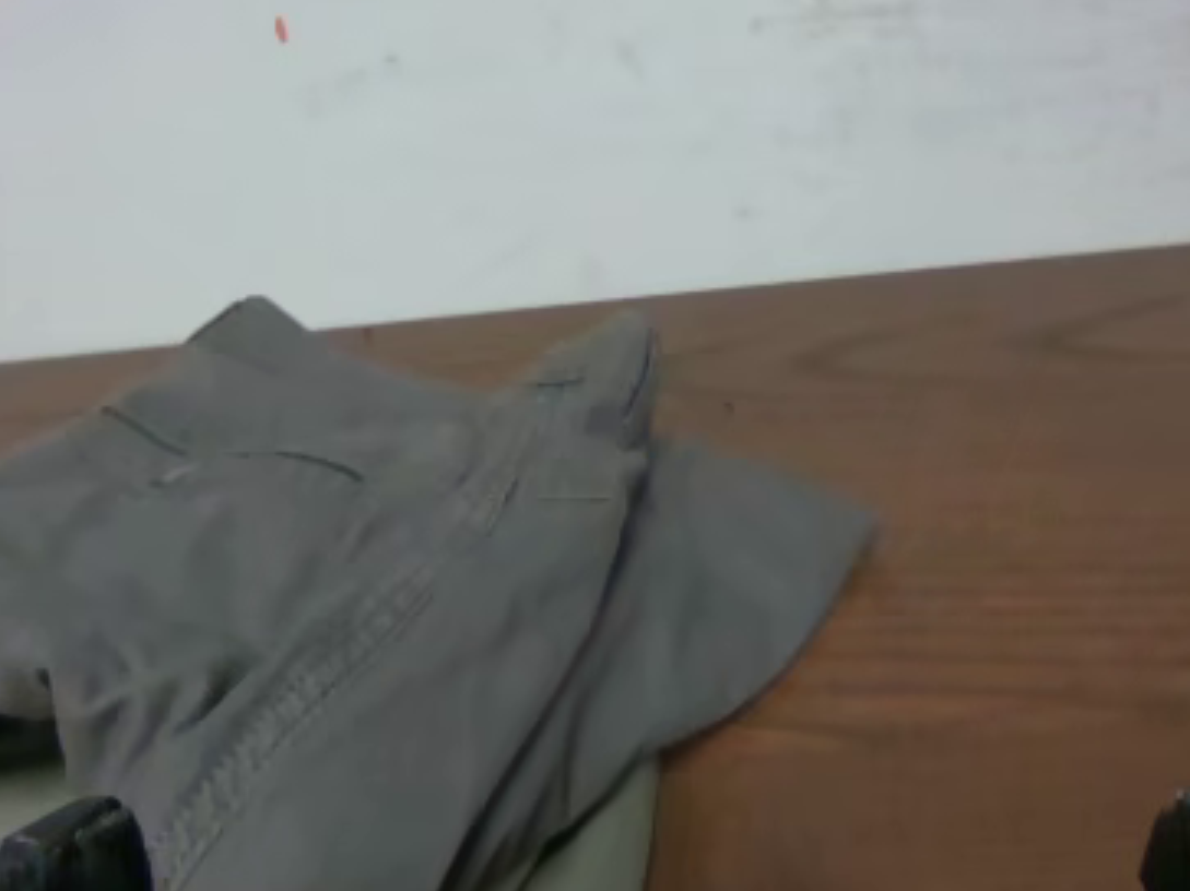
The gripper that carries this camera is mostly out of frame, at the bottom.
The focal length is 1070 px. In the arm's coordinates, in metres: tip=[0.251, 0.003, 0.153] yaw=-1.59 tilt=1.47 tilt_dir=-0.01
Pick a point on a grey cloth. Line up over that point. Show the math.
Grey cloth: at (368, 601)
Going straight down, the gripper lands: below the picture
Error right in the picture ~ -0.074 m
Error up in the picture ~ 0.141 m
Picture right, in the arm's axes = (cos(yaw), sin(yaw)) = (cos(-1.59), sin(-1.59)) = (-0.019, -1.000)
Picture up, in the arm's axes = (-sin(yaw), cos(yaw)) = (1.000, -0.019)
Move = error right * picture right + error up * picture up = -0.074 * (-0.019, -1.000) + 0.141 * (1.000, -0.019) = (0.142, 0.071) m
Goal = tip + move = (0.251, 0.003) + (0.142, 0.071) = (0.393, 0.074) m
Length of the move = sqrt(0.142**2 + 0.071**2) = 0.159 m
Lined up before moving (within 0.02 m)? 0.159 >= 0.02, so no
